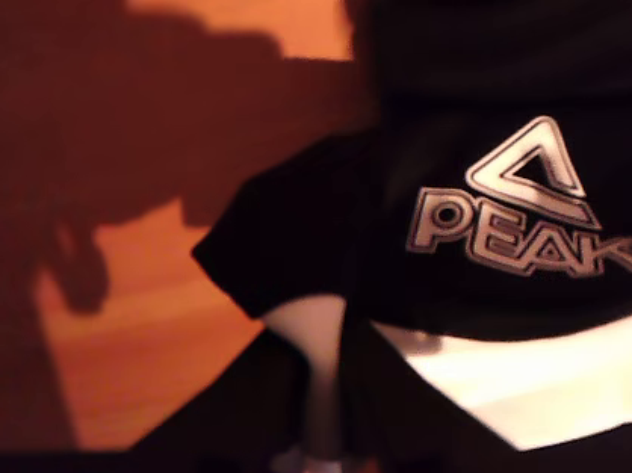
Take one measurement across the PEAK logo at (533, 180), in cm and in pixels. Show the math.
True span ≈ 3.9 cm
Edges: (533, 121), (533, 272)
Span in the image = 272 − 121 = 151 px
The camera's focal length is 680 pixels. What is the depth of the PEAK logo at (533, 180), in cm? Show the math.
Depth = focal length × true span ÷ span in the image = 680 × 3.9 ÷ 151 = 17.6 cm
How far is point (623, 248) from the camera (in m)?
0.173
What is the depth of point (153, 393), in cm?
26.0
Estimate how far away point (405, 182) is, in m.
0.175
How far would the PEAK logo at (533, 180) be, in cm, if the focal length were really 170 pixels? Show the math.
Depth = focal length × true span ÷ span in the image = 170 × 3.9 ÷ 151 = 4.4 cm
